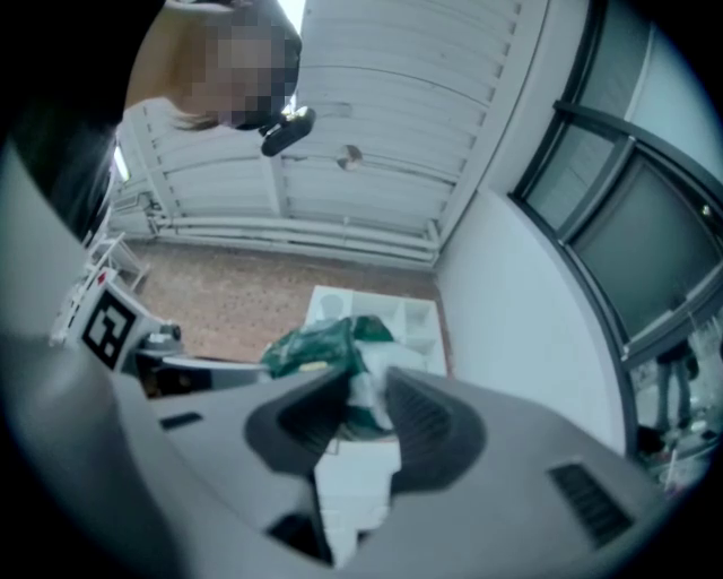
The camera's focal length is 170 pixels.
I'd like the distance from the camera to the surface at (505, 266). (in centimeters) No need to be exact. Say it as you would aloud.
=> ninety-seven centimetres
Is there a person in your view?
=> Yes, a person is at the upper left.
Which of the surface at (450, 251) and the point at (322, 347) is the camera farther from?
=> the surface at (450, 251)
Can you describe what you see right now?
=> I see my gripper jaws in front of a green and white crinkled item, with a white compartmented unit, a brick wall, a white ceiling, dark-framed windows on the right and a person at the upper left.
